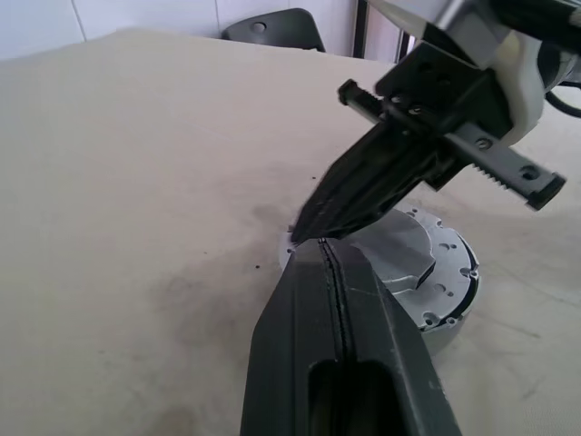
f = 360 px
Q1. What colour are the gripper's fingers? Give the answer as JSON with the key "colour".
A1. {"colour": "black"}

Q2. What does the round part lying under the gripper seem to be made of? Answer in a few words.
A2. Metal

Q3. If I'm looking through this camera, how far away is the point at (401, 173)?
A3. ~148 mm

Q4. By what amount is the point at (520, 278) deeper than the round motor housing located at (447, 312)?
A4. ~38 mm

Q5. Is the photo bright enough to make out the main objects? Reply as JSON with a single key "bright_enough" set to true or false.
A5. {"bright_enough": true}

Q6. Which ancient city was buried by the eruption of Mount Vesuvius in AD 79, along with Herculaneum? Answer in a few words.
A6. Pompeii

